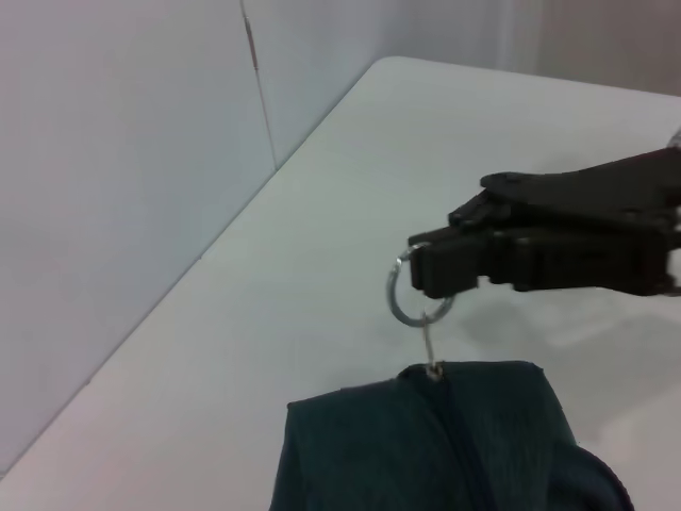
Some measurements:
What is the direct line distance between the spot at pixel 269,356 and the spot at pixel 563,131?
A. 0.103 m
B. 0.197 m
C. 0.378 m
C
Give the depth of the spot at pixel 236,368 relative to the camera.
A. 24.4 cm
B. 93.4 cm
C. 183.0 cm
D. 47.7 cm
D
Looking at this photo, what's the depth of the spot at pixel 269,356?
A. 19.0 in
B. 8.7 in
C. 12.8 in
A
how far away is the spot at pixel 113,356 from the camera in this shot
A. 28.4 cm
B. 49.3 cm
B
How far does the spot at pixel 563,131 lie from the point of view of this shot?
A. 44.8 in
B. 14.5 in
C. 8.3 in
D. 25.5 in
D
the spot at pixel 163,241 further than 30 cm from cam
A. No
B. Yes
B
